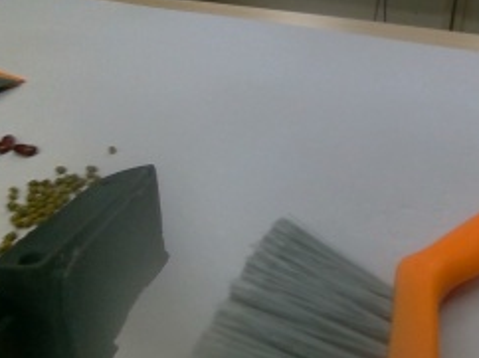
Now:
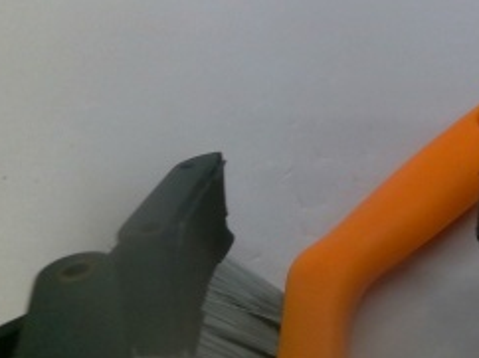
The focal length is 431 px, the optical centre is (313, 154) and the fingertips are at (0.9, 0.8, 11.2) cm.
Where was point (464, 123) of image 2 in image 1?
out of view
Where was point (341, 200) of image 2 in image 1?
[425, 238]
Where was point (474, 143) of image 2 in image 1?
out of view
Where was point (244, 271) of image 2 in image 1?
[356, 268]
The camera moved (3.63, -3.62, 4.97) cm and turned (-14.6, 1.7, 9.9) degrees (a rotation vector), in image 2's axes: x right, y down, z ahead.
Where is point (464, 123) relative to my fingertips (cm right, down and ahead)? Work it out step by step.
In image 1: out of view, so can't triangulate
Depth by eye: about 14.3 cm
Right of the camera = (x - centre x) * depth / focal length = (464 - 313) * 14.3 / 431 = 5.0 cm
Down from the camera = (y - centre y) * depth / focal length = (123 - 154) * 14.3 / 431 = -1.0 cm
Offset = (right, down, depth) - fingertips = (5.0, -1.0, 14.3) - (0.9, 0.8, 11.2) = (4.1, -1.8, 3.1) cm
Would closing now pinch that exact spot? no
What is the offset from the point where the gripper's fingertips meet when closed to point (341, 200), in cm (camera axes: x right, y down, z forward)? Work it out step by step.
In image 1: (425, 238)
Lens distortion: small
With the camera's turn undone = (425, 238) rotated by (14.6, -1.7, -9.9) degrees = (413, 108)
Parallax in y = 108 - 200 = -92 px
Pixels from centre = 108 - 154 = -46 px
Depth = (focal length * move down - pixels from centre * move ahead) / parallax = (431 * (-3.62) - (-46) * 4.97) / (-92) = (-1560.22 - (-228.62)) / (-92) = -1331.6 / (-92) = 14.5 cm
Right of the camera = (x - centre x) * depth / focal length = (341 - 313) * 14.5 / 431 = 0.9 cm
Down from the camera = (y - centre y) * depth / focal length = (200 - 154) * 14.5 / 431 = 1.5 cm
Offset = (right, down, depth) - fingertips = (0.9, 1.5, 14.5) - (0.9, 0.8, 11.2) = (0.0, 0.7, 3.3) cm
Would closing now pinch that exact spot? no
